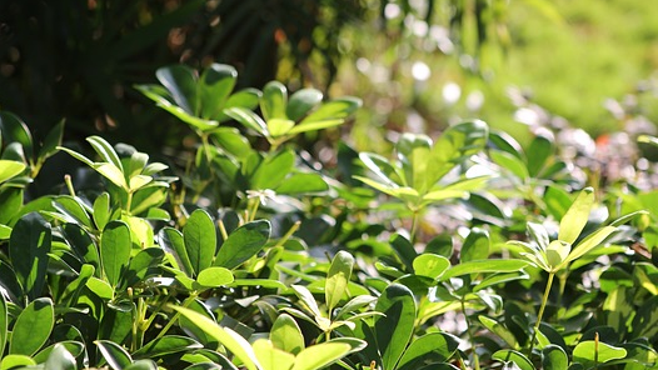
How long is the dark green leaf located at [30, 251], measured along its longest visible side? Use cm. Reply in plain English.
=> Maybe 7.6 centimetres.
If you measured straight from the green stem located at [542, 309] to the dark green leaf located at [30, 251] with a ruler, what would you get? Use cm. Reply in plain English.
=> About 46.0 centimetres.
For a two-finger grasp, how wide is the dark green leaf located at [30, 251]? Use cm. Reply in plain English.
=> Something like 3.5 centimetres.
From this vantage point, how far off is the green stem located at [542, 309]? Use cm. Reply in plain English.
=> Roughly 118.1 centimetres.
